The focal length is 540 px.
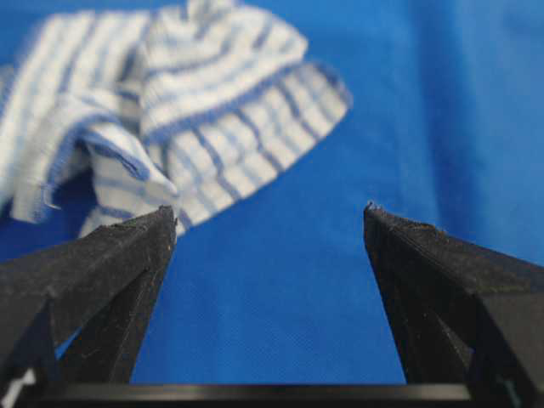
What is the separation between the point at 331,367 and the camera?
245 mm

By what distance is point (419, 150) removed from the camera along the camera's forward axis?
0.298 metres

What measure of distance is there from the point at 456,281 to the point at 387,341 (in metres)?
0.163

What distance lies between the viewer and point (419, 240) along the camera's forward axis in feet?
0.410

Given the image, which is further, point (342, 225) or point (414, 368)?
point (342, 225)

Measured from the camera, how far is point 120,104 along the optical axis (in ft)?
0.940

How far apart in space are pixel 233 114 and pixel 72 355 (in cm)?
18.9

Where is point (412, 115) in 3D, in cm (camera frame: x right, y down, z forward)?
(8.6, -4.8, 30.9)

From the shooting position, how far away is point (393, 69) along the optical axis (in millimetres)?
324

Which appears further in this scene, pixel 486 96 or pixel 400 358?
pixel 486 96

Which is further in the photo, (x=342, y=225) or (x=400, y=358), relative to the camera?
(x=342, y=225)

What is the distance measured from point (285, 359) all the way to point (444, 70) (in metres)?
0.196

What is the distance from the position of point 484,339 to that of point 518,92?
0.271 meters

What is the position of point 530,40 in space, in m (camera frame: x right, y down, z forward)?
(0.168, -0.100, 0.336)

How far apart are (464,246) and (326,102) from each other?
0.667ft

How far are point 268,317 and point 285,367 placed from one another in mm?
24

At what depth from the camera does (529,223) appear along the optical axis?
0.278 metres

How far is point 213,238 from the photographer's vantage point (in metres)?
0.273

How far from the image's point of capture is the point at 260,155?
29.4 cm

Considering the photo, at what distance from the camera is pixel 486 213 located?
0.921 feet

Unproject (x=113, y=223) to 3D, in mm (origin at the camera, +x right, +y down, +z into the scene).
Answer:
(-73, 11, 264)
